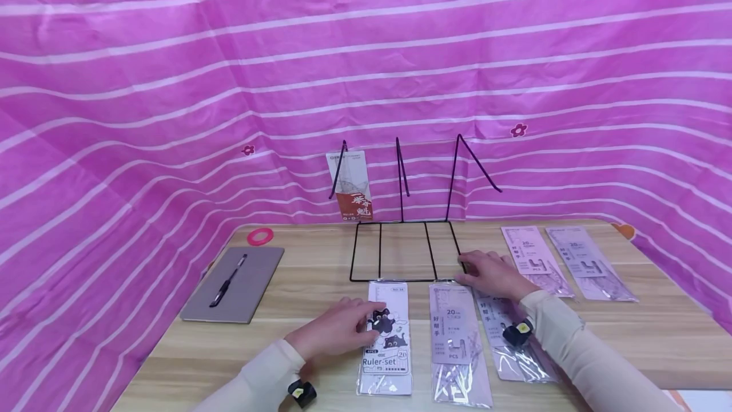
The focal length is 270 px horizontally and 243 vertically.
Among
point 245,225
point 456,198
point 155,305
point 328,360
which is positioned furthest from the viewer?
point 245,225

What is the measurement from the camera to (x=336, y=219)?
0.723 metres

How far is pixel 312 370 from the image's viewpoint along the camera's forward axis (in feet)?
1.465

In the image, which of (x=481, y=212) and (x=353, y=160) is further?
(x=481, y=212)

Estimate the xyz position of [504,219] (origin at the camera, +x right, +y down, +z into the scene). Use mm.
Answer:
(357, 41, 707)

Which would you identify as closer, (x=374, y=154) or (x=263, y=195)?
(x=374, y=154)

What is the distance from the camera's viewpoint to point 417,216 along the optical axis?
72.7 centimetres

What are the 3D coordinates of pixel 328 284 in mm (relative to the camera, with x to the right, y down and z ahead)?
(-91, 190, 583)

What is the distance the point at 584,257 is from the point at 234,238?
2.802ft

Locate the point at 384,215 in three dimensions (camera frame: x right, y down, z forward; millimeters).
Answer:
(38, 28, 721)

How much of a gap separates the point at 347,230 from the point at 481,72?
497 millimetres

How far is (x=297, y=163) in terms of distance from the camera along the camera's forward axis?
1.943 ft

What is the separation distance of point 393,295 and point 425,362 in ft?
0.451

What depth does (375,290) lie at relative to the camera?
55.8 centimetres

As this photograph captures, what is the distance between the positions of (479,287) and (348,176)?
0.362m

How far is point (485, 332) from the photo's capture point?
475mm

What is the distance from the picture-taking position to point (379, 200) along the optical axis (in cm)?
68.8

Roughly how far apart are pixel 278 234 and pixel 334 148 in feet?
1.108

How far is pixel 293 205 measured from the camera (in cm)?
71.9

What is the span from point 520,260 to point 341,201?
0.432 metres

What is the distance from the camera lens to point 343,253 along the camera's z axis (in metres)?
0.659

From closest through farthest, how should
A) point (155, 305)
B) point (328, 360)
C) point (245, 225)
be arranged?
point (328, 360) → point (155, 305) → point (245, 225)

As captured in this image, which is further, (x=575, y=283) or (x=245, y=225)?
(x=245, y=225)
